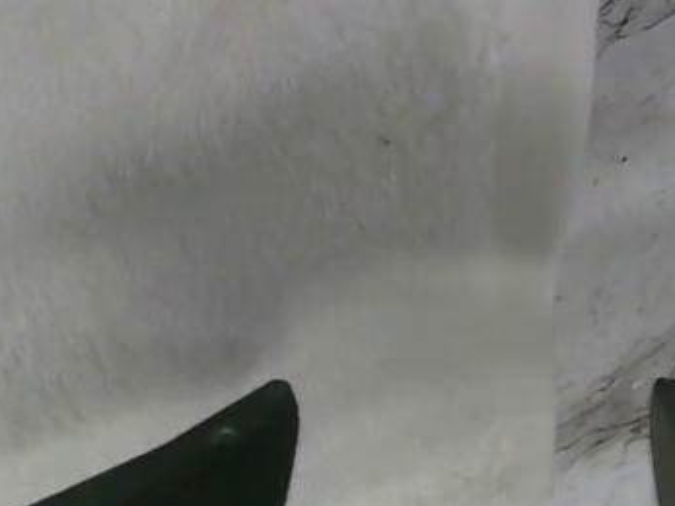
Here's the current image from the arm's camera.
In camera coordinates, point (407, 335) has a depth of 19.2 cm.
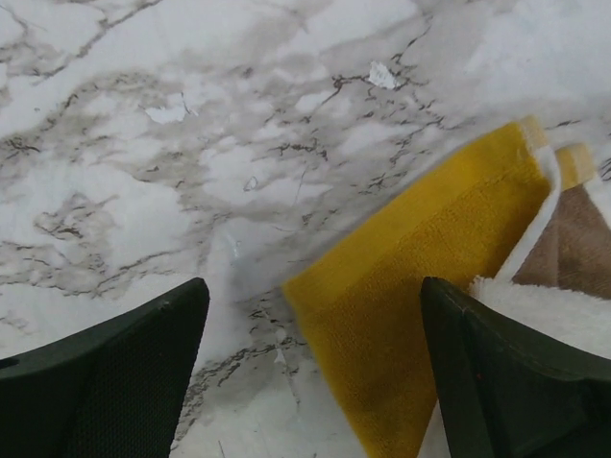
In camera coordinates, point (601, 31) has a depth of 15.2 cm.
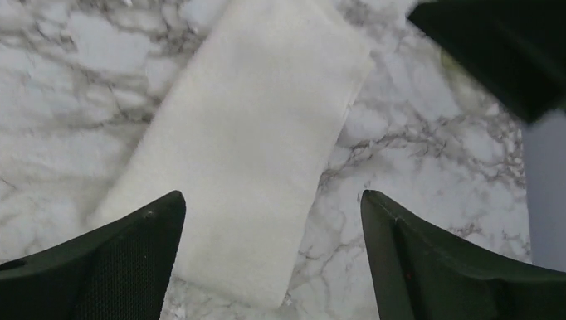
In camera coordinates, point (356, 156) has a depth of 39.5 cm.
